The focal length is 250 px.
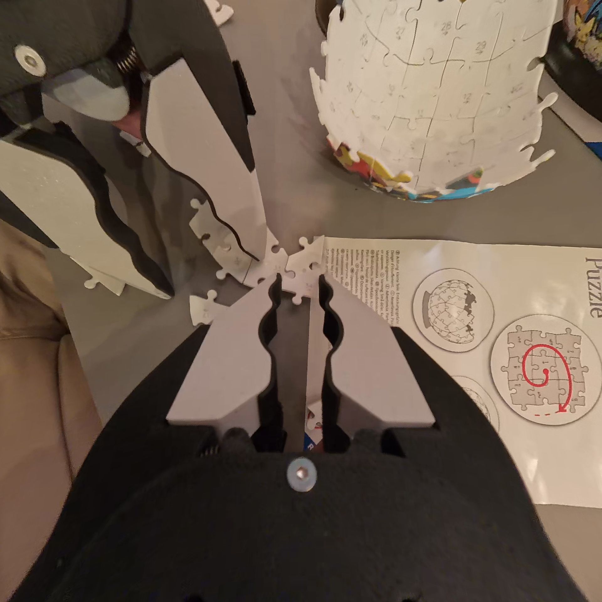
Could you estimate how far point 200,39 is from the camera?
0.08 m

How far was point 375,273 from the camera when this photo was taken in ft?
0.53

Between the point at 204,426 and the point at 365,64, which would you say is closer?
the point at 204,426

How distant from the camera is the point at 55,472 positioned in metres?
0.16

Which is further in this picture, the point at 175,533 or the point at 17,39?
the point at 17,39

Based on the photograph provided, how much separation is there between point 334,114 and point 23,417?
0.27 m

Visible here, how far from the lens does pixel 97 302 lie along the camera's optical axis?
0.16m

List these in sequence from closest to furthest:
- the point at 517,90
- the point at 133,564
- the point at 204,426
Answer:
the point at 133,564 < the point at 204,426 < the point at 517,90

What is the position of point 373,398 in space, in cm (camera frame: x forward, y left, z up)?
(6.9, -2.0, -2.7)

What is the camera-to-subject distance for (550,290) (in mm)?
156

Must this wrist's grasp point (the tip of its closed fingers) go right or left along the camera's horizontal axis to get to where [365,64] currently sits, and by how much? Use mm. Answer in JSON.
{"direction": "right", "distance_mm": 39}

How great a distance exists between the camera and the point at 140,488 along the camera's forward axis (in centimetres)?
5.1

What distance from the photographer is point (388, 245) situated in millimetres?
162

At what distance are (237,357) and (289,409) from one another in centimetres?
8.4

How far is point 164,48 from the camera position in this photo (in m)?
0.08

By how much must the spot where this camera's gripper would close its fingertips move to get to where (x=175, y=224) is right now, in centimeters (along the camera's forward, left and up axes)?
(1.3, 8.3, 3.6)

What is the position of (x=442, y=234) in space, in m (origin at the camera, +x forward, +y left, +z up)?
(0.163, -0.092, 0.043)

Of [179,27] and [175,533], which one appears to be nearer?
[175,533]

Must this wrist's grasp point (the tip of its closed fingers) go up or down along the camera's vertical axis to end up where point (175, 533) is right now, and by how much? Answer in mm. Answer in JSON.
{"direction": "down", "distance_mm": 53}

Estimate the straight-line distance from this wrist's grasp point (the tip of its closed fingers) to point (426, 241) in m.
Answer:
0.08

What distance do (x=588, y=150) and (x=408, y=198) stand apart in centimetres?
15.6

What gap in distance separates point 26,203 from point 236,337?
3.77 inches

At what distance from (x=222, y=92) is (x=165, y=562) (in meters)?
0.12

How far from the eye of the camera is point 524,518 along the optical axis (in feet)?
0.16

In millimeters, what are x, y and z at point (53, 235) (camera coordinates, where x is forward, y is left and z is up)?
(106, 104, 27)

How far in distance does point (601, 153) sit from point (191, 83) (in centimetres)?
24.7

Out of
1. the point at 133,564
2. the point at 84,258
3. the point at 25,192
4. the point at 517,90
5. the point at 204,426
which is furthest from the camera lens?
the point at 517,90
